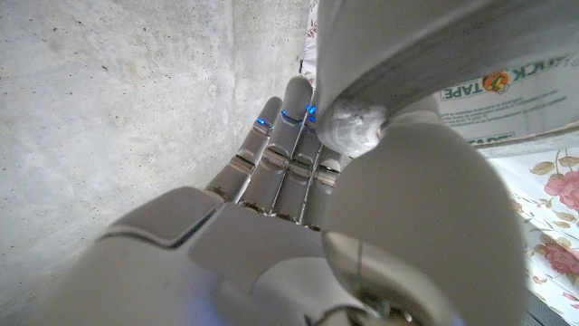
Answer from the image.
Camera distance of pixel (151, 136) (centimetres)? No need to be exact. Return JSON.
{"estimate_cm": 68}

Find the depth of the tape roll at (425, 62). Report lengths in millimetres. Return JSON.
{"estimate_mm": 50}

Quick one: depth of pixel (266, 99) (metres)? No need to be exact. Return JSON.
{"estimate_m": 0.95}

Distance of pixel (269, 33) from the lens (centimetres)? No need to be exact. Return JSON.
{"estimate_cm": 74}

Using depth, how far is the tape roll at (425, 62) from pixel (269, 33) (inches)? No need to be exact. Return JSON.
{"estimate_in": 33}

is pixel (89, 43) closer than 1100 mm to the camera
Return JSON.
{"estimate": true}

